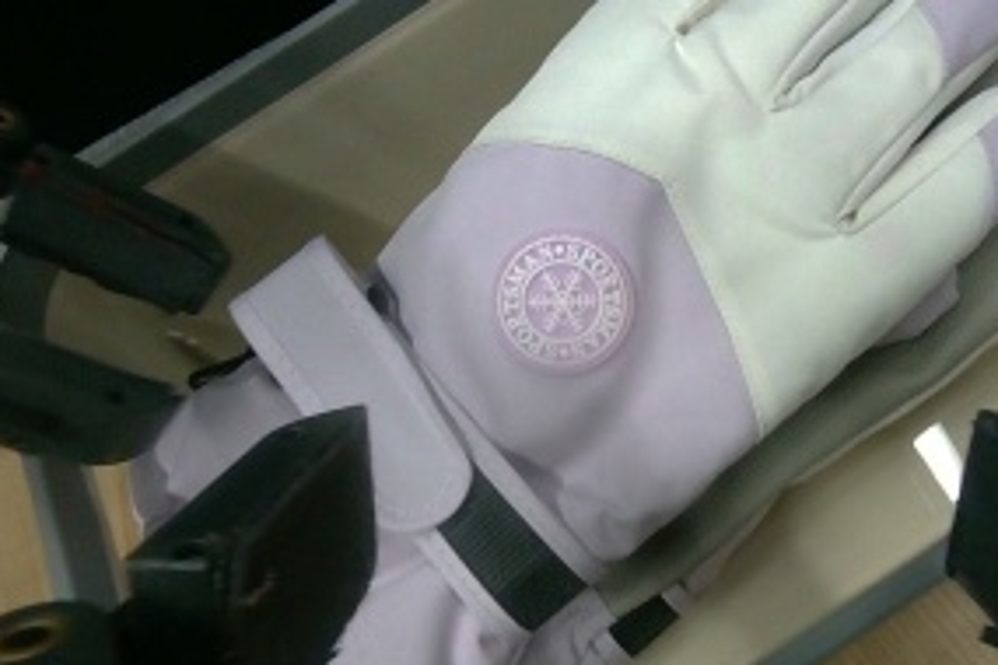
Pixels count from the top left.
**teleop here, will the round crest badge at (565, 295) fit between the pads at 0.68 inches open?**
no

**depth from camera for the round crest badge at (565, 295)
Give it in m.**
0.162 meters

